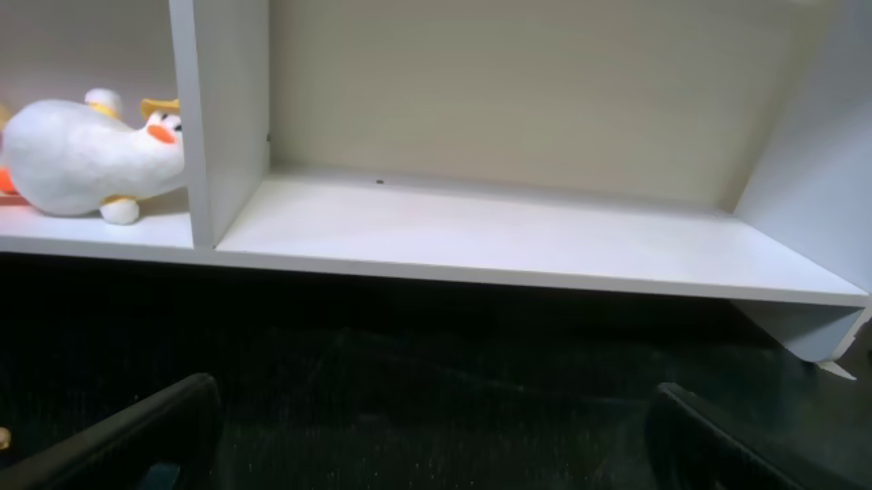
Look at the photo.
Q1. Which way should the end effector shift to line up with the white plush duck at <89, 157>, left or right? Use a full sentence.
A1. To line up with the white plush duck at <89, 157>, the gripper must shift left.

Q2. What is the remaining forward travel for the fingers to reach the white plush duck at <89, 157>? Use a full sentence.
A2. The approach-axis offset between the TCP and the white plush duck at <89, 157> is 20.7 cm.

